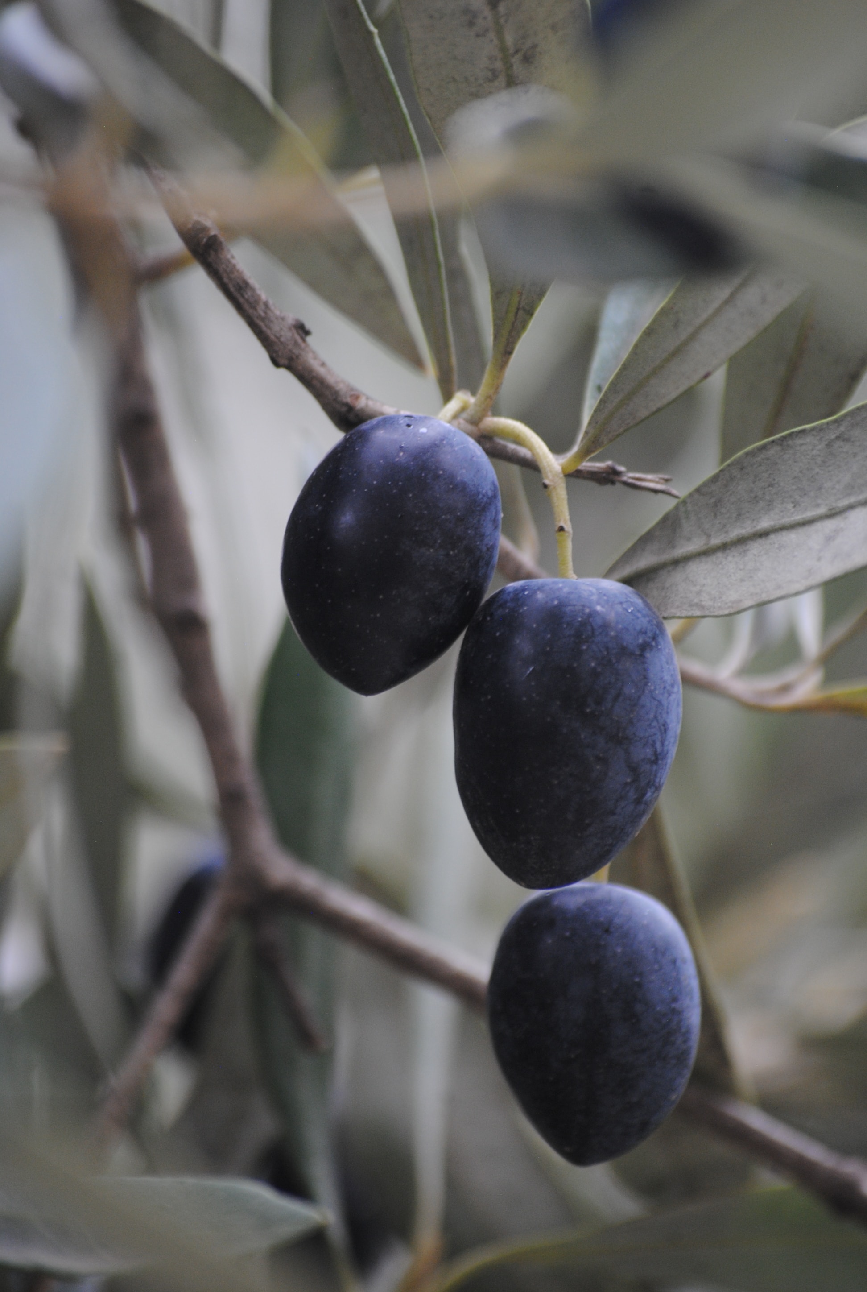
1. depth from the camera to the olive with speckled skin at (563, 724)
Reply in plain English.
Around 10.6 centimetres.
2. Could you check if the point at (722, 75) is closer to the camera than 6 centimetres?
Nope.
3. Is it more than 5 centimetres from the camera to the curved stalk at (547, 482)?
Yep.
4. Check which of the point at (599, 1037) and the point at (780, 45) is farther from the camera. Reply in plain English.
The point at (599, 1037) is the farther one.
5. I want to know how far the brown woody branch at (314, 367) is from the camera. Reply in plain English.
Approximately 11.3 centimetres.
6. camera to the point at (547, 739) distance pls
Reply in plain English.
It's about 10.5 centimetres away.
